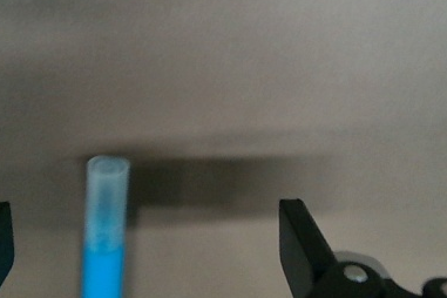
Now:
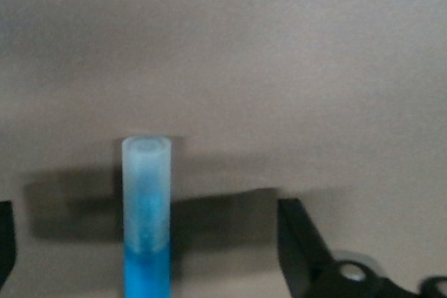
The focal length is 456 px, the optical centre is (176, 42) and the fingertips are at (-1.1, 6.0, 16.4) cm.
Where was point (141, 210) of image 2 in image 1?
[99, 220]
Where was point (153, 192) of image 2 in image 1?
[110, 206]
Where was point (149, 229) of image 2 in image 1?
[105, 234]
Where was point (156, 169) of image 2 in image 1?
[114, 189]
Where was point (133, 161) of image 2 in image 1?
[94, 180]
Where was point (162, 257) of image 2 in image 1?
[115, 257]
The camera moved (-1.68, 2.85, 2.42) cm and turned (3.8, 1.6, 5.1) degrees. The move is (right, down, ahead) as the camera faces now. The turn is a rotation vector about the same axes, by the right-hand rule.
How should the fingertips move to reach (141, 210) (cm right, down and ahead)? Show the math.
In image 1: (99, 220)
Lens distortion: small
With the camera's turn undone = (99, 220) rotated by (-3.8, -1.6, -5.1) degrees = (101, 264)
Disparity in y = 264 - 210 = 54 px
Pixels from centre = 264 - 42 = 222 px
Depth = (focal length × move down - pixels from centre × move ahead) / disparity = (456 × 2.85 - 222 × 2.42) / 54 = (1299.6 - 537.24) / 54 = 762.36 / 54 = 14.1 cm
Right of the camera = (x - centre x) × depth / focal length = (141 - 176) × 14.1 / 456 = -1.1 cm
Down from the camera = (y - centre y) × depth / focal length = (210 - 42) × 14.1 / 456 = 5.2 cm
From the fingertips = (right, down, depth) - fingertips = (-1.1, 5.2, 14.1) - (-1.1, 6.0, 16.4) = (0.0, -0.8, -2.3) cm
Is that point where the fingertips would close? maybe
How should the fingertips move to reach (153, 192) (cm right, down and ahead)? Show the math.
In image 1: (110, 206)
Lens distortion: small
With the camera's turn undone = (110, 206) rotated by (-3.8, -1.6, -5.1) degrees = (112, 248)
Disparity in y = 248 - 192 = 56 px
Pixels from centre = 248 - 42 = 206 px
Depth = (focal length × move down - pixels from centre × move ahead) / disparity = (456 × 2.85 - 206 × 2.42) / 56 = (1299.6 - 498.52) / 56 = 801.08 / 56 = 14.3 cm
Right of the camera = (x - centre x) × depth / focal length = (153 - 176) × 14.3 / 456 = -0.7 cm
Down from the camera = (y - centre y) × depth / focal length = (192 - 42) × 14.3 / 456 = 4.7 cm
From the fingertips = (right, down, depth) - fingertips = (-0.7, 4.7, 14.3) - (-1.1, 6.0, 16.4) = (0.4, -1.3, -2.1) cm
Is that point where the fingertips would close? maybe
